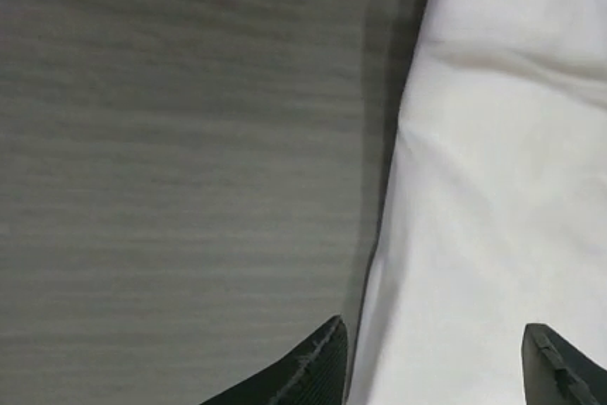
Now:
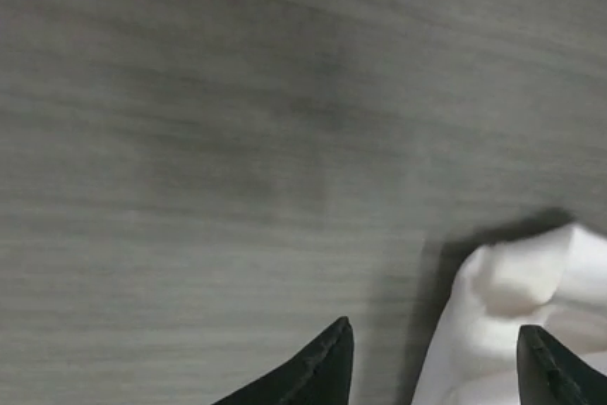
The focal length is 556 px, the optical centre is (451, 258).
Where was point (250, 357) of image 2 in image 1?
[224, 139]
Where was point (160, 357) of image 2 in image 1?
[145, 130]
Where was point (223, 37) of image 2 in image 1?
out of view
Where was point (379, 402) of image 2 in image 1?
[352, 210]
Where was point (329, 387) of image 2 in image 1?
on the gripper
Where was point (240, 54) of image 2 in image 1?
out of view
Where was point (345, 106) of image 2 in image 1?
out of view
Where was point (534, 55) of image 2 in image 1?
out of view
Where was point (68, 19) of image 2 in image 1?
out of view
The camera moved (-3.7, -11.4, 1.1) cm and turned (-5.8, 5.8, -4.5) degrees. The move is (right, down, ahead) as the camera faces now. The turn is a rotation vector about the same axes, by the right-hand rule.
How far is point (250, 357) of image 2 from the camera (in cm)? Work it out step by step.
In image 1: (224, 139)
Lens distortion: small
With the camera's turn undone = (224, 139) rotated by (5.8, -5.8, 4.5) degrees = (161, 50)
Shift in y = 50 − 357 = -307 px
Pixels from centre = 50 − 258 = -208 px
Depth = (focal length × move down − pixels from centre × move ahead) / shift = (556 × (-11.4) − (-208) × 1.1) / (-307) = (-6338.4 − (-228.8)) / (-307) = -6109.6 / (-307) = 19.9 cm
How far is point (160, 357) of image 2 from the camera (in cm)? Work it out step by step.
In image 1: (145, 130)
Lens distortion: small
With the camera's turn undone = (145, 130) rotated by (5.8, -5.8, 4.5) degrees = (70, 30)
Shift in y = 30 − 357 = -327 px
Pixels from centre = 30 − 258 = -228 px
Depth = (focal length × move down − pixels from centre × move ahead) / shift = (556 × (-11.4) − (-228) × 1.1) / (-327) = (-6338.4 − (-250.8)) / (-327) = -6087.6 / (-327) = 18.6 cm
